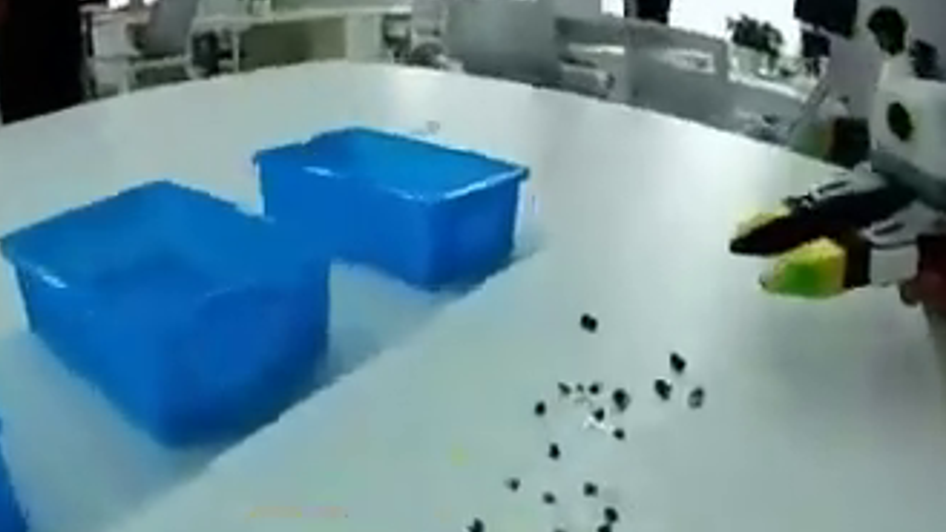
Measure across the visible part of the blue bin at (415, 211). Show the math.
True size ≈ 18.4 cm
Edge pixels: (258, 175), (513, 235)
Size in the image = √((513 − 258)² + (235 − 175)²) = 262 px
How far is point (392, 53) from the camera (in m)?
4.404
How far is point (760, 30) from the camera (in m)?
2.567
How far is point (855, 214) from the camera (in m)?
0.293
